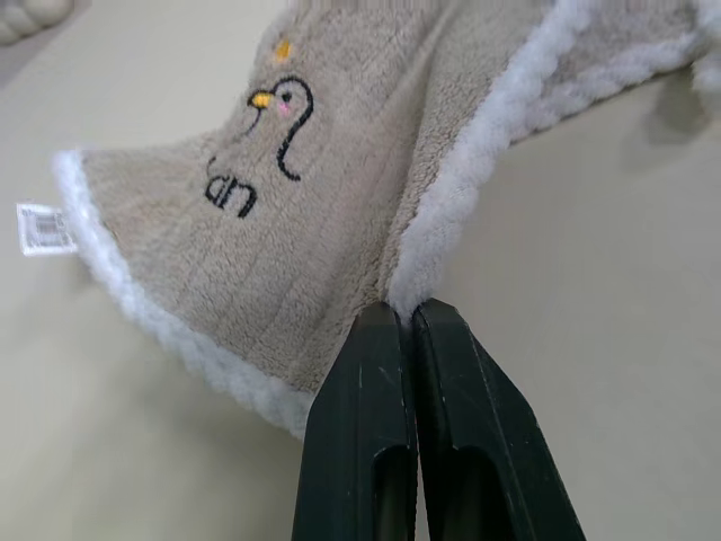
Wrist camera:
What is the depth value of pixel (380,215)?
A) 26 centimeters
B) 12 centimeters
C) 18 centimeters
D) 9 centimeters
-> B
what is distance of pixel (339,20) to the camera
A) 15 centimeters
B) 7 centimeters
-> A
In terms of distance to the camera, which is greater: pixel (49,49) or pixel (325,253)?
A) pixel (49,49)
B) pixel (325,253)
-> A
What distance is pixel (239,354) from the camera at?
A) 12 centimeters
B) 7 centimeters
-> A
Depth estimate for pixel (241,357), please.
A) 35 centimeters
B) 21 centimeters
C) 12 centimeters
D) 7 centimeters
-> C
Depth reading at pixel (357,212)?
A) 13 centimeters
B) 26 centimeters
-> A
